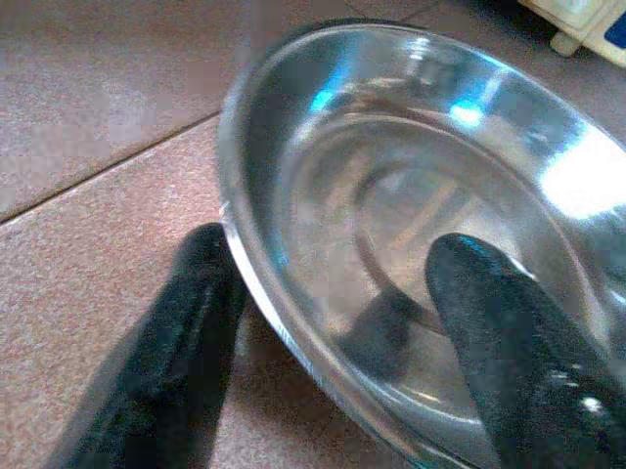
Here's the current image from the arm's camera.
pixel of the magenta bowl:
not in this picture
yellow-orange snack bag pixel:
not in this picture
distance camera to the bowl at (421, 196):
0.158 metres
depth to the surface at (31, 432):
0.081 metres
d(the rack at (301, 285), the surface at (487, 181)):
no rack visible
